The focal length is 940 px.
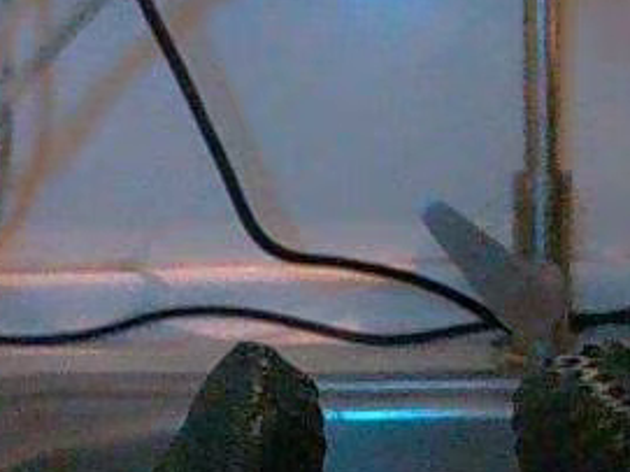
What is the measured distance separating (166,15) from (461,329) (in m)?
0.206

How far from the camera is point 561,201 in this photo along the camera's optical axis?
399 millimetres

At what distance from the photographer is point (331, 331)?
0.460 meters

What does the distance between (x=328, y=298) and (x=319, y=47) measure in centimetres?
12.1

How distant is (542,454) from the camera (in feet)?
0.308

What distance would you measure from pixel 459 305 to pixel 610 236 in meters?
0.084

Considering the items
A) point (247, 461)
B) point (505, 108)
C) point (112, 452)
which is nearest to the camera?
point (247, 461)

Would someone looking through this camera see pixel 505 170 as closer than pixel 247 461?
No

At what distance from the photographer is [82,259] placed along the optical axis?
1.640ft

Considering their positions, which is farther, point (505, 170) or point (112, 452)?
point (505, 170)

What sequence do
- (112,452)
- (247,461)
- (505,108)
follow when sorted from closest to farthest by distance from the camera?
(247,461), (112,452), (505,108)

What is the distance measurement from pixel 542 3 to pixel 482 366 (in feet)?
0.520

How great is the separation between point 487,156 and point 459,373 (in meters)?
0.106

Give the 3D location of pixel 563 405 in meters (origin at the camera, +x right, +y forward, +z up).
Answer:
(0.025, 0.090, -0.017)

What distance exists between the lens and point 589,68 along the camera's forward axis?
17.02 inches

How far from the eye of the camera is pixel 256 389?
0.092 meters

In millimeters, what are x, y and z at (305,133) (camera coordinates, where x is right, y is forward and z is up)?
(-4, 460, 49)

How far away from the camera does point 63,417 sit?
1.330 ft

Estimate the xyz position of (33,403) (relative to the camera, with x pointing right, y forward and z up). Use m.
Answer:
(-0.124, 0.418, -0.075)

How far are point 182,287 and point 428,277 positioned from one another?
12.9cm

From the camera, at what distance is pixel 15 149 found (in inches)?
18.95

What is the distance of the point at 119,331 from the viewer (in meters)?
0.489
